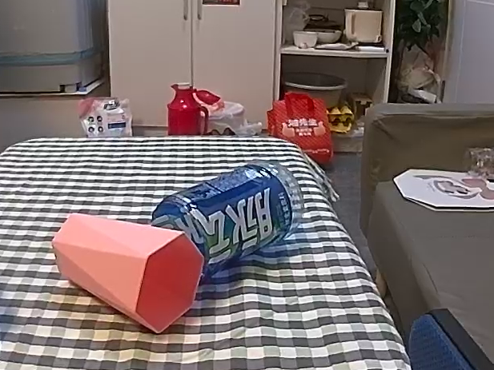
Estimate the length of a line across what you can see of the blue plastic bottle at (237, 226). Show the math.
Real size ≈ 6.8 cm
Endpoints: (209, 178), (253, 254)
Size in pixels = √((253 - 209)² + (254 - 178)²) = 88 px
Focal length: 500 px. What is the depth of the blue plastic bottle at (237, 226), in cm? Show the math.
Distance from the camera = focal length × real size / size in pixels = 500 × 6.8 / 88 = 38.6 cm
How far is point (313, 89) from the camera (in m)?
2.06
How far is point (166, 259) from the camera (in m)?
0.30
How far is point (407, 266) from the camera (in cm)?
82.1
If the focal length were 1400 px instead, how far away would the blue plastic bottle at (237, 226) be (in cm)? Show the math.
Distance from the camera = focal length × real size / size in pixels = 1400 × 6.8 / 88 = 108.2 cm
